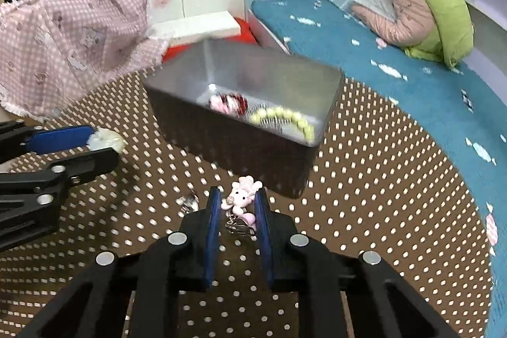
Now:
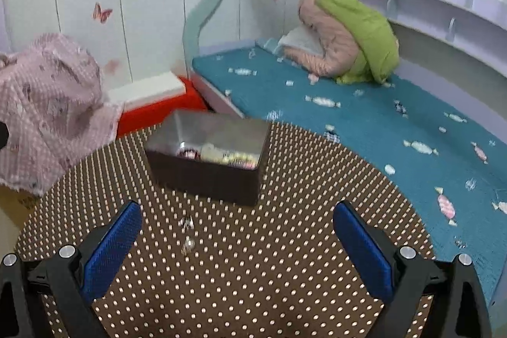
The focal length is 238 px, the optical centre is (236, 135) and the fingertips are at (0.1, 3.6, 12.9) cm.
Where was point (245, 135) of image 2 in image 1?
[303, 87]
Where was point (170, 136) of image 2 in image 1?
[192, 70]
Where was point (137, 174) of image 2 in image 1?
[143, 119]
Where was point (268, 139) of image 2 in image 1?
[335, 98]
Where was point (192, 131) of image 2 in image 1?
[228, 67]
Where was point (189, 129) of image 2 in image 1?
[223, 65]
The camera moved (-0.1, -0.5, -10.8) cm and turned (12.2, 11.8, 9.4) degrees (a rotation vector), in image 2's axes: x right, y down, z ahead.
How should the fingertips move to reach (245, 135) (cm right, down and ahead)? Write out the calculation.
Same point in image 1: (303, 87)
Lens distortion: small
Corrected for the turn = (303, 87) rotated by (-12.2, -11.8, -9.4) degrees = (247, 133)
Disparity in x = 247 - 245 = 2 px, too small to triangulate
Depth by eye: about 33.7 cm
Right of the camera = (x - centre x) * depth / focal length = (245 - 236) * 33.7 / 238 = 1.3 cm
Down from the camera = (y - centre y) * depth / focal length = (135 - 135) * 33.7 / 238 = 0.0 cm
Offset = (right, down, depth) - fingertips = (1.3, 0.0, 33.7) - (0.1, 3.6, 12.9) = (1.2, -3.6, 20.8) cm
Between the fingers? no
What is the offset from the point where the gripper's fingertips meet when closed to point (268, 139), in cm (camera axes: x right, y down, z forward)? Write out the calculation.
Same point in image 1: (335, 98)
Lens distortion: too large to triangulate
Depth by eye: about 29.6 cm
Right of the camera = (x - centre x) * depth / focal length = (268 - 236) * 29.6 / 238 = 4.0 cm
Down from the camera = (y - centre y) * depth / focal length = (139 - 135) * 29.6 / 238 = 0.5 cm
Offset = (right, down, depth) - fingertips = (4.0, 0.5, 29.6) - (0.1, 3.6, 12.9) = (3.9, -3.1, 16.7) cm
Between the fingers? no
